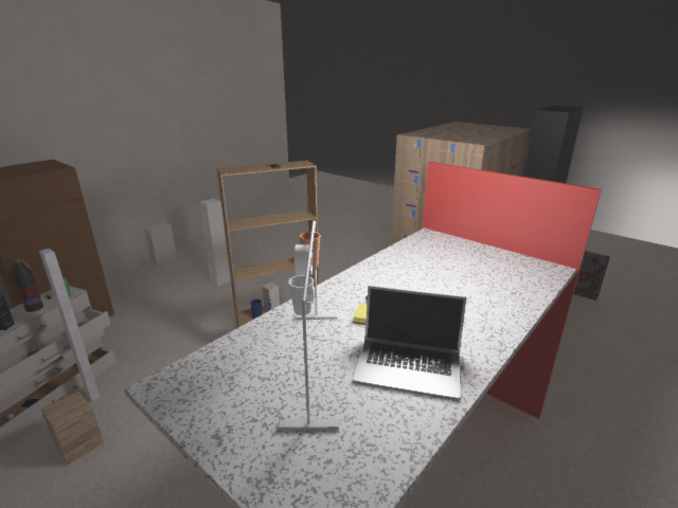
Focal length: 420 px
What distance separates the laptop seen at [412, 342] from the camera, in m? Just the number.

1.41

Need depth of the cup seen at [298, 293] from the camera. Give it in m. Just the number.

1.14

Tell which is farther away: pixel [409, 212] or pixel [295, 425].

pixel [409, 212]

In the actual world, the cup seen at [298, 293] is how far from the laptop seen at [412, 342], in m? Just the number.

0.48

